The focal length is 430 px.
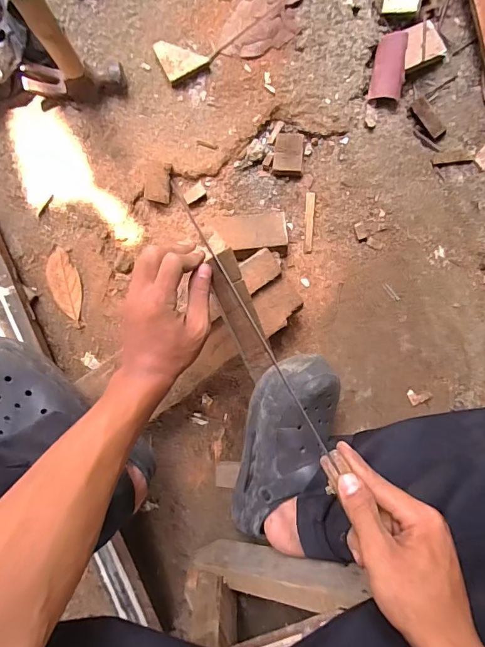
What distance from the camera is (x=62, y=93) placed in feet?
1.976

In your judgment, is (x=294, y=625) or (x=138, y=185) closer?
(x=294, y=625)

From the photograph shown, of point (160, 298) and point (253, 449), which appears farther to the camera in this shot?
point (253, 449)

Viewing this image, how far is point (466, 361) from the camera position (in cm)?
65.7

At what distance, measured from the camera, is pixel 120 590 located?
2.142ft

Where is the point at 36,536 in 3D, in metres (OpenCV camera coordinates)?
(-0.124, 0.128, 0.261)

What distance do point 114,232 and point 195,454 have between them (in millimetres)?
359

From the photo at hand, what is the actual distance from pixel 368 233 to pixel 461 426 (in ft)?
1.037

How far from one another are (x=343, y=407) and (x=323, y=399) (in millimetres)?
151

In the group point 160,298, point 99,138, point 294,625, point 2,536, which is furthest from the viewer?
point 99,138

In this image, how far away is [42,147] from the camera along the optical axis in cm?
62.4

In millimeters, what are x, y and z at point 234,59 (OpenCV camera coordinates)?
(-12, -379, 624)

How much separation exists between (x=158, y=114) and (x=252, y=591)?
0.666 m

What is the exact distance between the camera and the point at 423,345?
2.187 ft

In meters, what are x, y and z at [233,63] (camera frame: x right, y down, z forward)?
(-0.013, -0.375, 0.624)

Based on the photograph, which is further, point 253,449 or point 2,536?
point 253,449

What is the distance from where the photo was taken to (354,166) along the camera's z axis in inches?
25.28

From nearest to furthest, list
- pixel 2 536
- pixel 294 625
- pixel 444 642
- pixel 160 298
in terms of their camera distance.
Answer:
pixel 2 536
pixel 444 642
pixel 160 298
pixel 294 625

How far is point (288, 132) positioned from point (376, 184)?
151 mm

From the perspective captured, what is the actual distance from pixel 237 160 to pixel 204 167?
0.164ft

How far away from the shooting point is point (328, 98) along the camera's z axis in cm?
63.0

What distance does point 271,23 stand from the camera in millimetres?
617

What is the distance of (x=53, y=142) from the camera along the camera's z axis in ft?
2.043
